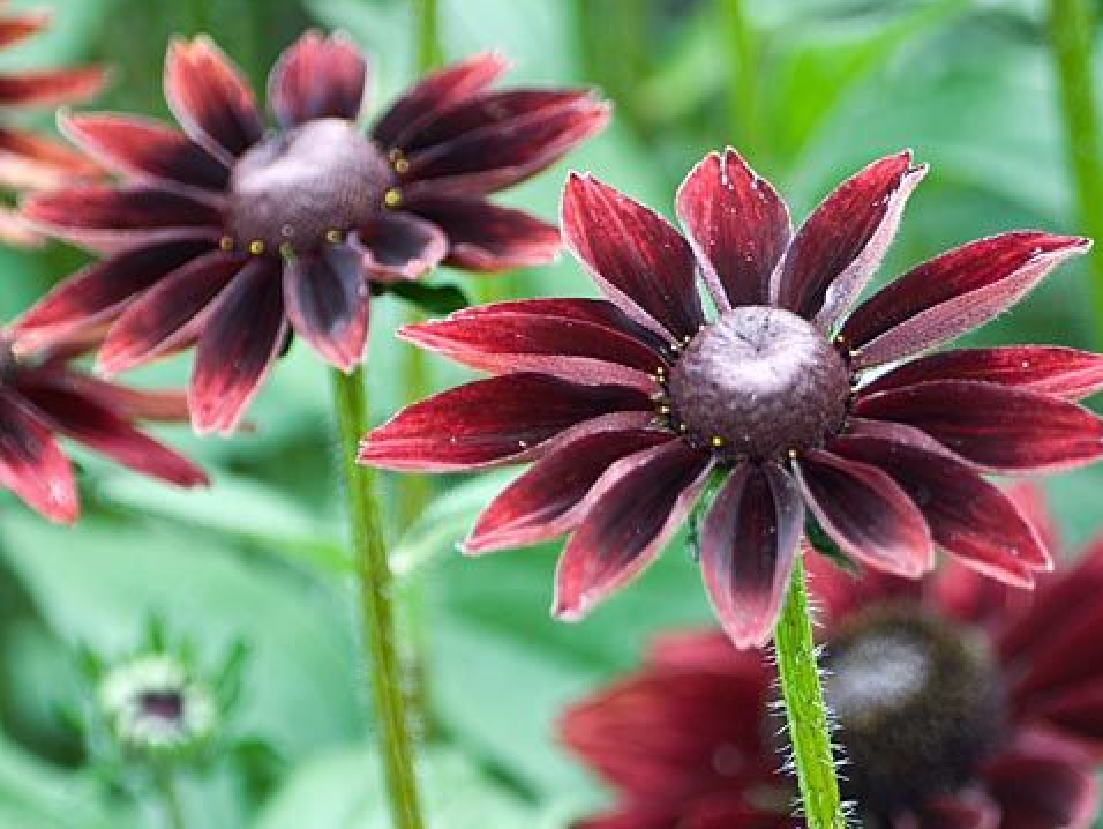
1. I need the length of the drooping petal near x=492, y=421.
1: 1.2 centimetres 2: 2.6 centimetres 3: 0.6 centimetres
2
